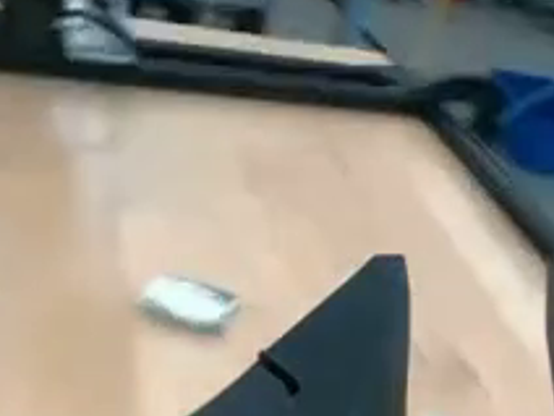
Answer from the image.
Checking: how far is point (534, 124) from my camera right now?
That's 112.0 in.
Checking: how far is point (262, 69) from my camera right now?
That's 31.5 in.
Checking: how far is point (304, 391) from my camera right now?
That's 2.8 in.
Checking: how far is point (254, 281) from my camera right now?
That's 20.5 in.
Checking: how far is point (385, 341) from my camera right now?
That's 3.2 in.
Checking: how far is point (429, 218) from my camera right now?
That's 25.1 in.
